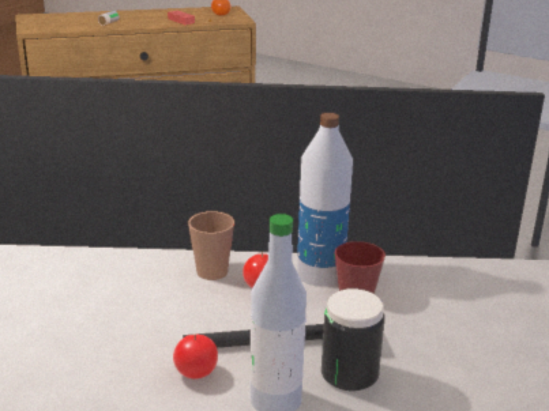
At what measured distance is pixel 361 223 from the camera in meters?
1.888

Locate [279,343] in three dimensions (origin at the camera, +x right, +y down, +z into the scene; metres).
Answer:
(0.007, 0.188, 1.111)

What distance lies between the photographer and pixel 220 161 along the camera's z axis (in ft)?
5.978

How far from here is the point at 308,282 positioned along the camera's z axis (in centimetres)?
148.0

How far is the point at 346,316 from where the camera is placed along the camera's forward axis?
116.8 cm

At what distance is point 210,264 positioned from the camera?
4.815 ft

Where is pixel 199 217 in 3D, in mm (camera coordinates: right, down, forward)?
(-136, 21, 1493)

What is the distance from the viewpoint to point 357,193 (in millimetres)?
1852

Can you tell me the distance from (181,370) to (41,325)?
0.285m

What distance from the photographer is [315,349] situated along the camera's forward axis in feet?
4.308

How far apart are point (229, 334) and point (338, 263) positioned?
234 millimetres

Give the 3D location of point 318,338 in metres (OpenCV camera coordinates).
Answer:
(0.071, 0.215, 1.324)

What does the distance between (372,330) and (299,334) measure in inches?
4.72

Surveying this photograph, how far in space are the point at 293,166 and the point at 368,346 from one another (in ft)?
2.333

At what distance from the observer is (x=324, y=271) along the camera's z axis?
146.2 centimetres

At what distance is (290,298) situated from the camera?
1088mm
